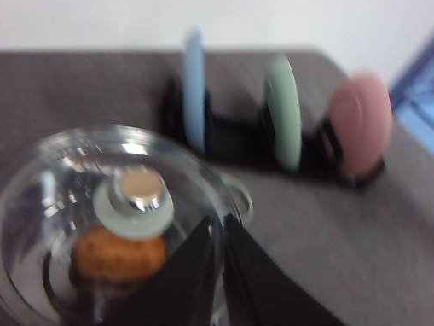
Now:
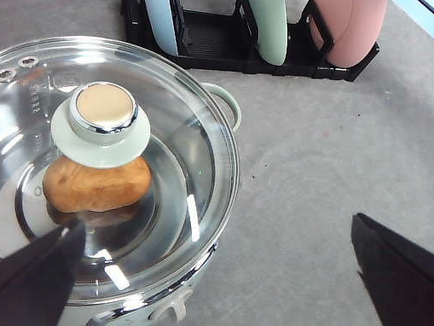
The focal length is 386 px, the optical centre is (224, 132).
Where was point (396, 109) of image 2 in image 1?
[403, 224]
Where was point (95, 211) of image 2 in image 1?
[111, 280]
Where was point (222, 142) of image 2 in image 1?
hidden
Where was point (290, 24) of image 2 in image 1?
[305, 136]
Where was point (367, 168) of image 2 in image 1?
[372, 279]
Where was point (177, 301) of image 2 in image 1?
out of view
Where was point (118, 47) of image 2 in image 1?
[155, 140]
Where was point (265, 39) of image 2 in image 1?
[281, 146]
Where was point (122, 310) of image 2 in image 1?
out of view
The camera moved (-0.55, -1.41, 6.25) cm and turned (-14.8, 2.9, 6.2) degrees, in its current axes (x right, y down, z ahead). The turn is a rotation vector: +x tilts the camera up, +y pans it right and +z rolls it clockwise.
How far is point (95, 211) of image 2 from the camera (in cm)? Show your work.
Match in image 1: (111, 280)
Lens distortion: small
Corrected for the turn = (111, 280) rotated by (14.8, -2.9, -6.2) degrees = (108, 187)
Shift in y = 187 - 211 = -24 px
Pixels from centre = 187 - 132 = 55 px
Depth = (focal length * move down - pixels from centre * move ahead) / shift = (386 * (-1.41) - 55 * 6.25) / (-24) = (-544.26 - 343.75) / (-24) = -888.01 / (-24) = 37.0 cm
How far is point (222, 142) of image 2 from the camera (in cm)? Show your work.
Match in image 1: hidden, so can't triangulate
Depth by eye ~ 36.4 cm
